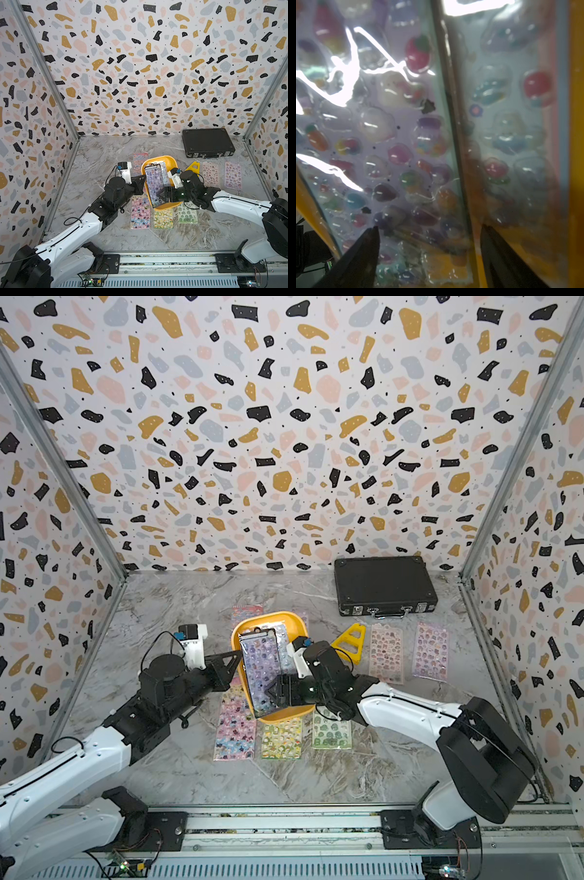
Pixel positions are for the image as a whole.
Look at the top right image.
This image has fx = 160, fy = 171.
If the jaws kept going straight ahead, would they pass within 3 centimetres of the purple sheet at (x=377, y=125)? Nope.
